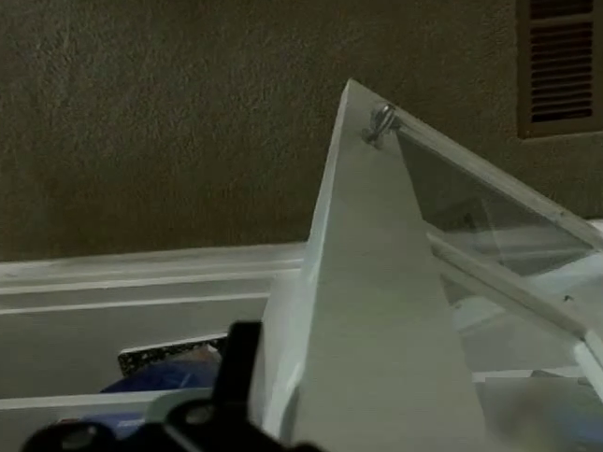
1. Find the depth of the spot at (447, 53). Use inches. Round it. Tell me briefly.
From the viewpoint of this photo, the spot at (447, 53) is 41 inches away.
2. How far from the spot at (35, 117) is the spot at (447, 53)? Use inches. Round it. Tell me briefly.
distance from the spot at (447, 53) to the spot at (35, 117) is roughly 26 inches
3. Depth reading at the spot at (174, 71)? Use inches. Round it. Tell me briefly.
Seen from the camera, the spot at (174, 71) lies at a depth of 43 inches.
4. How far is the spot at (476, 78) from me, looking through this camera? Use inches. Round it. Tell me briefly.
From the viewpoint of this photo, the spot at (476, 78) is 42 inches away.
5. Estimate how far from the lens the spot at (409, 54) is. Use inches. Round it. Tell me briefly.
In camera coordinates, the spot at (409, 54) has a depth of 42 inches.
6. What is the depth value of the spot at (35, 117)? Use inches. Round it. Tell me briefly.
The spot at (35, 117) sits 44 inches from the camera.
